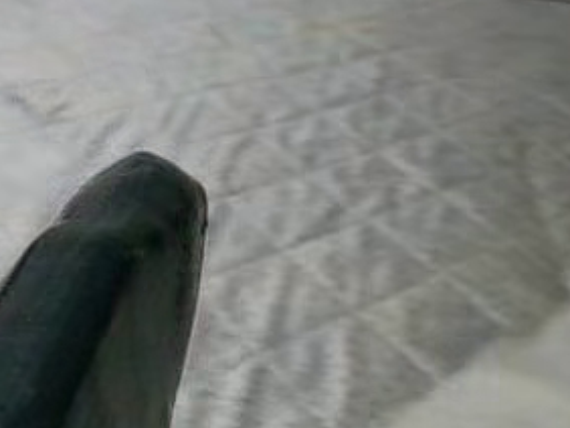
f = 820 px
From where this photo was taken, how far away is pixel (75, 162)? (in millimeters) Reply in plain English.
From the lens, pixel (75, 162) is about 817 millimetres away.

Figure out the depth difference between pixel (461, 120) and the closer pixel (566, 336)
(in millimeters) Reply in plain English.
The offset in depth of pixel (461, 120) relative to pixel (566, 336) is 448 millimetres.

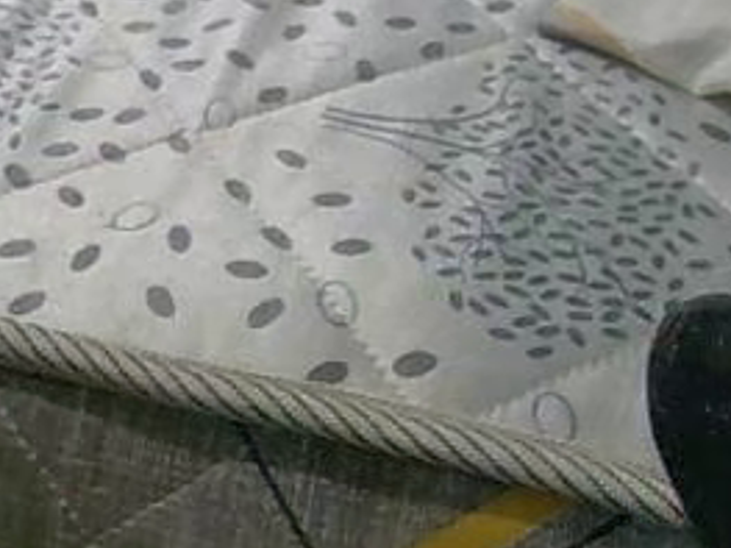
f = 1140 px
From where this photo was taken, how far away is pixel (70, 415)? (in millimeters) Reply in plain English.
From the lens, pixel (70, 415) is about 224 millimetres away.

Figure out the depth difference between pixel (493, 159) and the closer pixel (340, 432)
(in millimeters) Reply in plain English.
The offset in depth of pixel (493, 159) relative to pixel (340, 432) is 59 millimetres.

